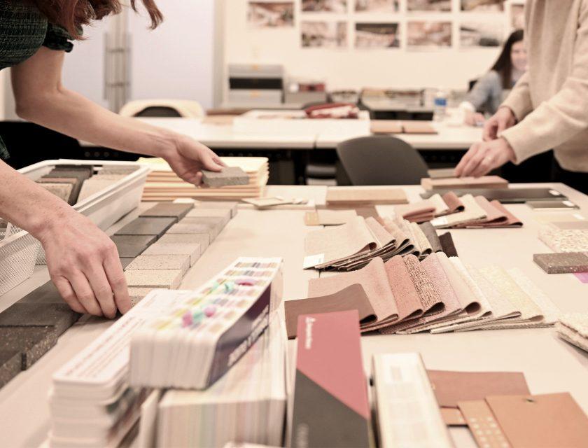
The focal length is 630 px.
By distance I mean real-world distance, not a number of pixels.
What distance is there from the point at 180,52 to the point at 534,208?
539 centimetres

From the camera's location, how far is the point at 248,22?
6.80 meters

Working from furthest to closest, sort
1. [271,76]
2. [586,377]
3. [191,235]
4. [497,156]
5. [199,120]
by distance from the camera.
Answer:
[271,76], [199,120], [497,156], [191,235], [586,377]

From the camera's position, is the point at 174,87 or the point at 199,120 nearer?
the point at 199,120

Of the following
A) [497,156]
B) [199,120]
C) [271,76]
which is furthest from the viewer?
[271,76]

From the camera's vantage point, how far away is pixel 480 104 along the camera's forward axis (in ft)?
17.6

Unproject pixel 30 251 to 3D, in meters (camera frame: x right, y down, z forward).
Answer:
(-0.52, 0.05, 1.25)

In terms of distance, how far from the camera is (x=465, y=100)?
18.0 feet

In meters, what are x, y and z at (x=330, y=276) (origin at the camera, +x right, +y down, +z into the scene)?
(0.07, 0.11, 1.30)

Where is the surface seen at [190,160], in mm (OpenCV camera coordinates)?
(-287, -175, 1744)

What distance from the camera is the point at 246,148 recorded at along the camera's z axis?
3285mm

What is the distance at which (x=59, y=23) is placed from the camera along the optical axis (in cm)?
134

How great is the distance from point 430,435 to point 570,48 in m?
1.88

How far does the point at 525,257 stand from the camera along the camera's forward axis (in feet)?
4.74

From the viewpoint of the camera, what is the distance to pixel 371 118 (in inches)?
211

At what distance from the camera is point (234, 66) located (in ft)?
20.6

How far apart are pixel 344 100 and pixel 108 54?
2.53m

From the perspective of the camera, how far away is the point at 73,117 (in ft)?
5.45

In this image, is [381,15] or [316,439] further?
[381,15]

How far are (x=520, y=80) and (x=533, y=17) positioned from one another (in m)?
0.29

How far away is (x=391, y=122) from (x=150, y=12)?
2.63 metres

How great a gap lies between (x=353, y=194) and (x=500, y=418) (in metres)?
1.34
